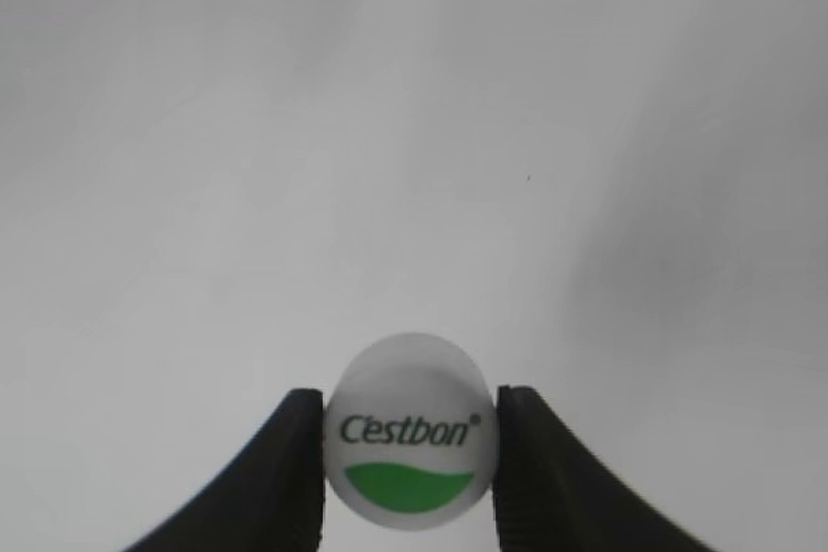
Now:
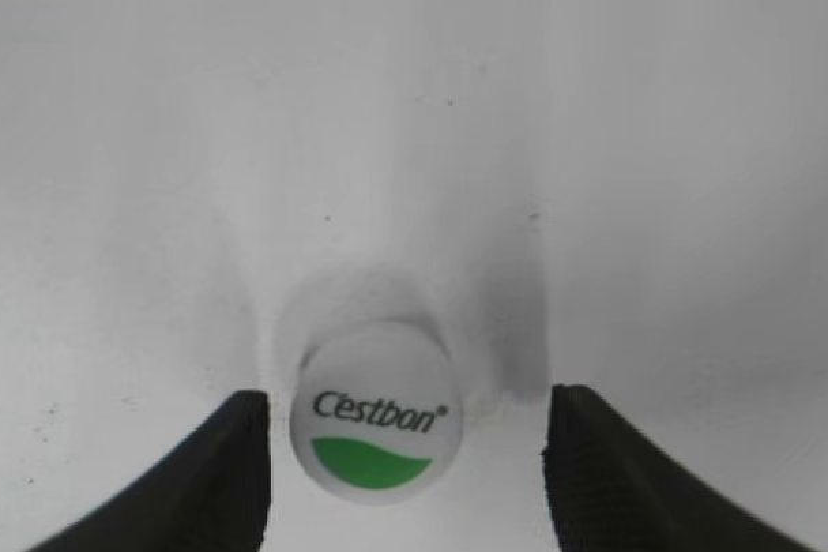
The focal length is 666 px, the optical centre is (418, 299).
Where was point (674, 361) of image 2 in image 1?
[613, 271]
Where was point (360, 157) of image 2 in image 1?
[443, 140]
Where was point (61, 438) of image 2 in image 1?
[249, 298]
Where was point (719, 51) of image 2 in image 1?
[641, 96]
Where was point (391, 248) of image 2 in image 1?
[456, 194]
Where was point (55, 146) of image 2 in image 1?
[273, 123]
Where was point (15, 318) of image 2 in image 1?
[234, 222]
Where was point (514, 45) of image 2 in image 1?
[532, 85]
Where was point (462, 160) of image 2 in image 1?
[499, 146]
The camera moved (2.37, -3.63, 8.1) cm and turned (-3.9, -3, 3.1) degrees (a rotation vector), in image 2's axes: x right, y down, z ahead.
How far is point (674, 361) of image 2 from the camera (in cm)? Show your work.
In image 1: (613, 271)
Lens distortion: small
With the camera's turn undone = (613, 271) rotated by (3.9, 3, -3.1) degrees = (650, 213)
Disparity in y = 213 − 361 = -148 px
Pixels from centre = 213 − 299 = -86 px
Depth = (focal length × move down − pixels from centre × move ahead) ÷ disparity = (666 × (-3.63) − (-86) × 8.1) ÷ (-148) = (-2417.58 − (-696.6)) ÷ (-148) = -1720.98 ÷ (-148) = 11.6 cm
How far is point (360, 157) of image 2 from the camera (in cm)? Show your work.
In image 1: (443, 140)
Lens distortion: small
With the camera's turn undone = (443, 140) rotated by (3.9, 3, -3.1) degrees = (469, 89)
Disparity in x = 469 − 360 = 109 px
Pixels from centre = 469 − 418 = 51 px
Depth = (focal length × move right − pixels from centre × move ahead) ÷ disparity = (666 × 2.37 − 51 × 8.1) ÷ 109 = (1578.42 − 413.1) ÷ 109 = 1165.32 ÷ 109 = 10.7 cm
